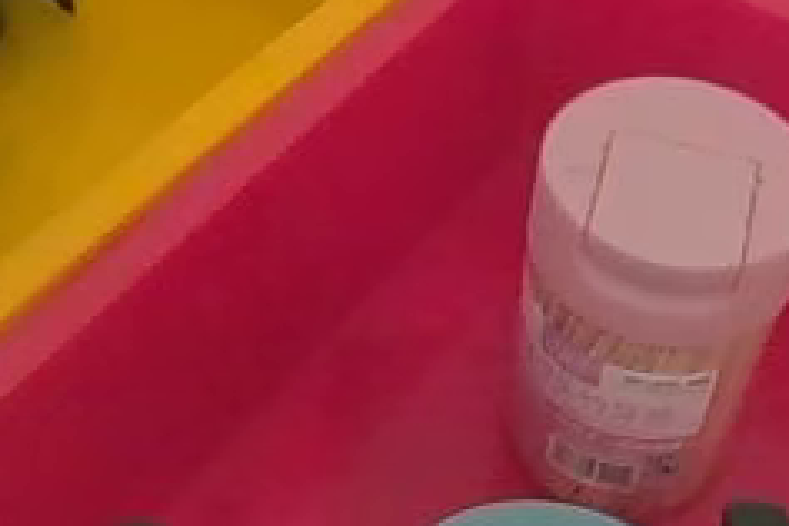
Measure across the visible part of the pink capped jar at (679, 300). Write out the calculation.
Physical span ~ 4.6 cm
Endpoints: (528, 258), (775, 328)
Span in pixels = sqrt((775 - 528)**2 + (328 - 258)**2) = 257 px
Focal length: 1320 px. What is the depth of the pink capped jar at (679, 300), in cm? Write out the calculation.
Depth = focal length * physical span / span in pixels = 1320 * 4.6 / 257 = 23.6 cm
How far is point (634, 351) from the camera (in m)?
0.231
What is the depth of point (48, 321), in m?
0.219
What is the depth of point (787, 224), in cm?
22.2
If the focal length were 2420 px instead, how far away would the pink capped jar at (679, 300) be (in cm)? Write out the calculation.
Depth = focal length * physical span / span in pixels = 2420 * 4.6 / 257 = 43.3 cm
